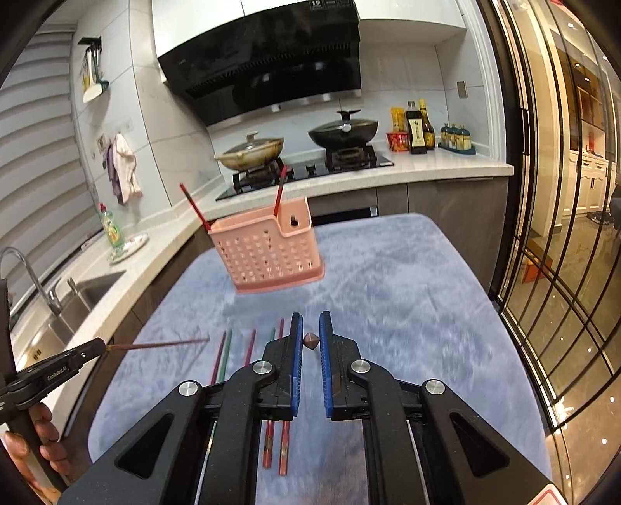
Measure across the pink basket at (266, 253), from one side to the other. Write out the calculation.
True size ≈ 15.8 cm
Opposite edges: (255, 210), (278, 288)
Size in the image = √((278 − 255)² + (288 − 210)²) = 81 px
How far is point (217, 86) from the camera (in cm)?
90.3
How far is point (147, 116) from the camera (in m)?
0.68
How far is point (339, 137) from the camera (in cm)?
89.0
